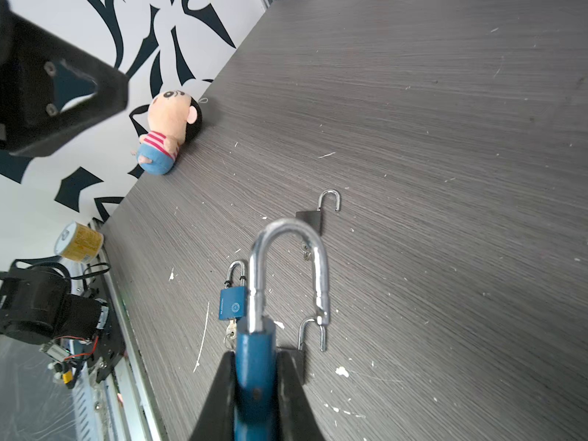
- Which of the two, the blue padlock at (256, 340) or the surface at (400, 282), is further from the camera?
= surface at (400, 282)
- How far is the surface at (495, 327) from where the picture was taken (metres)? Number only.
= 0.209
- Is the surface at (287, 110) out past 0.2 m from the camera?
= yep
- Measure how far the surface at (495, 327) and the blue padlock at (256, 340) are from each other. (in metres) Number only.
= 0.212
